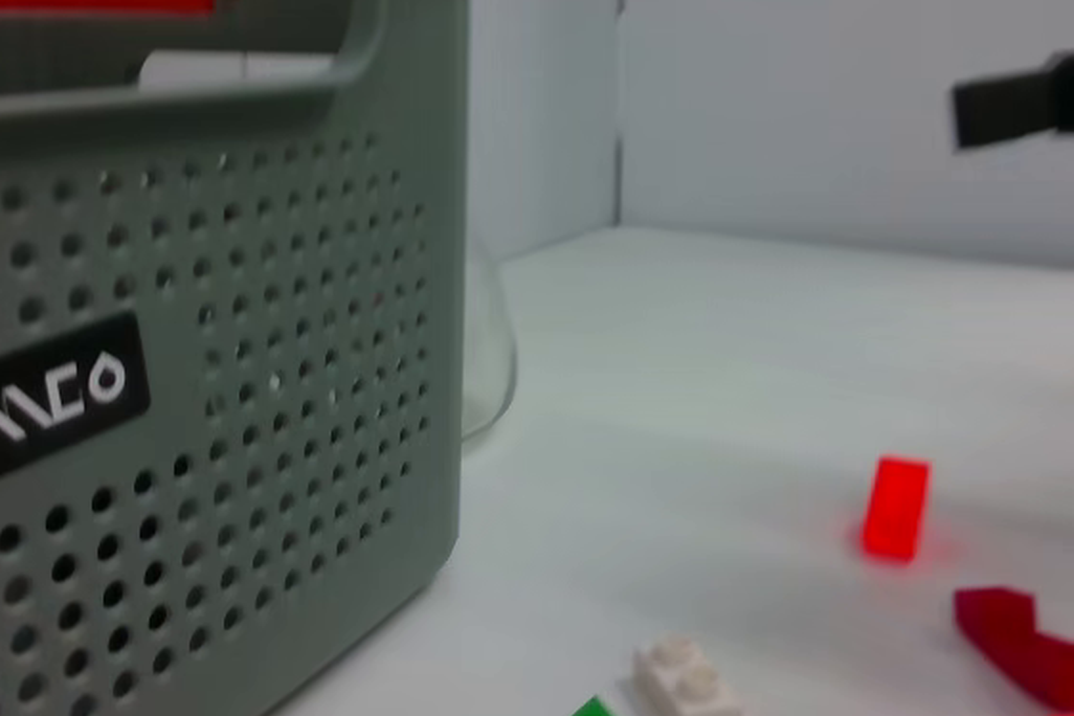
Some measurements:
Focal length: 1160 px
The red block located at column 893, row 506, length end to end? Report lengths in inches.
1.3in.
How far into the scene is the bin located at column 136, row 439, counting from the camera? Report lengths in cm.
23.3cm.
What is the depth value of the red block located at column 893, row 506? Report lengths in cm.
37.5cm.
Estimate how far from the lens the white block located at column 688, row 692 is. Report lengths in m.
0.284m.
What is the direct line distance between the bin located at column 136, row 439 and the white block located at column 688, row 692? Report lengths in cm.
14.6cm.
